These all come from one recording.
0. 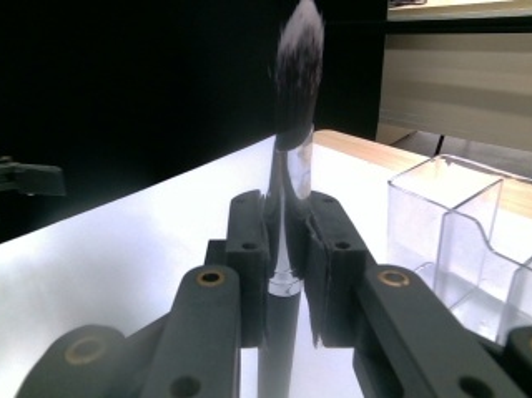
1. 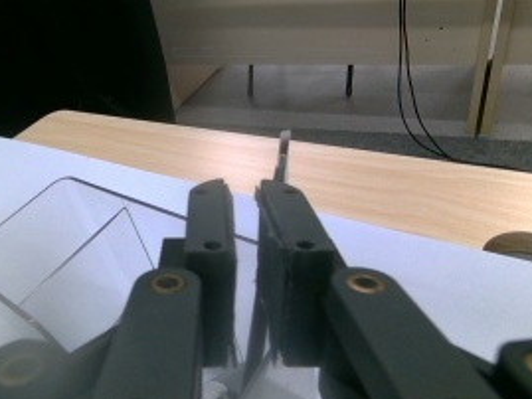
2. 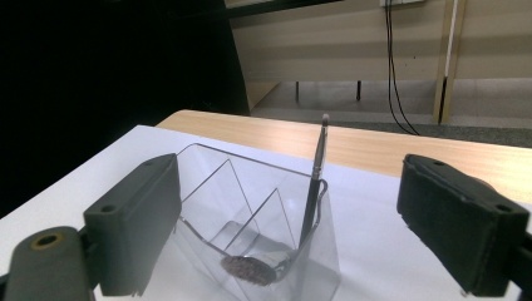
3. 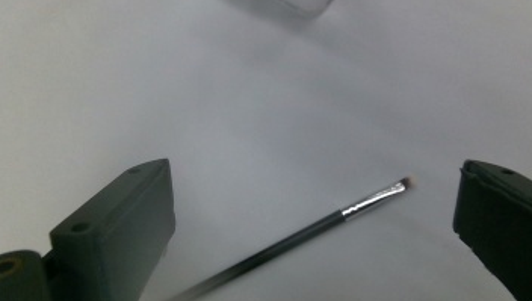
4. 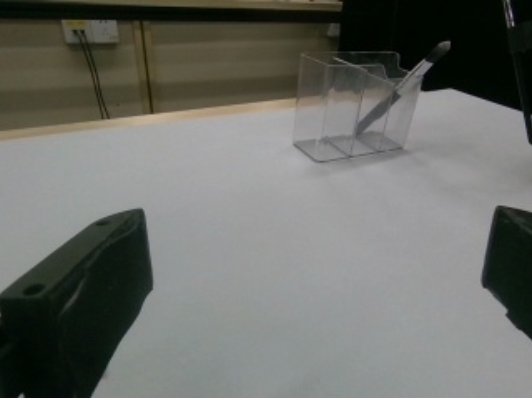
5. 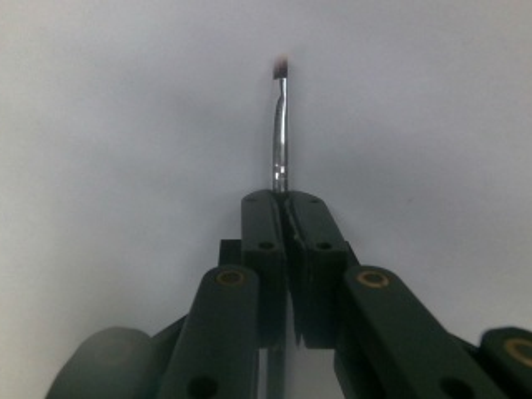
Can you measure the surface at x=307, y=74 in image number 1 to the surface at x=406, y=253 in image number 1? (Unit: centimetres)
around 182.6 centimeters
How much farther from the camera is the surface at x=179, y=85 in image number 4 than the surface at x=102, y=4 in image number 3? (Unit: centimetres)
135.4 centimeters
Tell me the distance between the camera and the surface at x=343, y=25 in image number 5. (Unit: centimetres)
around 9.7 centimeters
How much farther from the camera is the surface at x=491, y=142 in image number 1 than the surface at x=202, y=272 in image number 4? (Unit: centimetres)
119.4 centimeters
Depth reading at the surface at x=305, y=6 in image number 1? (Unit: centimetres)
around 132.9 centimeters
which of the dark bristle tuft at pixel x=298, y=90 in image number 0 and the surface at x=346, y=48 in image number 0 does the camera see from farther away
the surface at x=346, y=48 in image number 0
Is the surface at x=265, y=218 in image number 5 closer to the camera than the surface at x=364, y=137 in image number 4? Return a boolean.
true
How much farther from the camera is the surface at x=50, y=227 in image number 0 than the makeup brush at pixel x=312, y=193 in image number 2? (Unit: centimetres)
29.1 centimeters
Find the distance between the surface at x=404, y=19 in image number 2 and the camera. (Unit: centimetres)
around 113.1 centimeters
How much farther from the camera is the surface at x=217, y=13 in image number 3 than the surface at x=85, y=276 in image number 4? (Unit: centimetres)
12.2 centimeters
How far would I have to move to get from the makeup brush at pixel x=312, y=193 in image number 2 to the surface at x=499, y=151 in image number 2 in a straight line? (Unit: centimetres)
around 27.0 centimeters
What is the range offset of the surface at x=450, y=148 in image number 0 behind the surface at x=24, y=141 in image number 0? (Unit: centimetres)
around 123.5 centimeters
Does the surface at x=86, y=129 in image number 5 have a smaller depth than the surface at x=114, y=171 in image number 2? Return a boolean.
true
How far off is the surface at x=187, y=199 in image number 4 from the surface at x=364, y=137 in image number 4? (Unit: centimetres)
around 20.2 centimeters
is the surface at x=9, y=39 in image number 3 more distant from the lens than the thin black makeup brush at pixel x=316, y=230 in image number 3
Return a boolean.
true
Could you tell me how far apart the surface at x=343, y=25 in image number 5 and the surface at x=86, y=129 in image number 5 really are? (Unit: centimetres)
around 7.6 centimeters
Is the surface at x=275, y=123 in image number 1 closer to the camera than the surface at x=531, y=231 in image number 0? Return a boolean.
false
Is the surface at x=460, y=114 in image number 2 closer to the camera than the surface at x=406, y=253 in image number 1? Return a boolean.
false
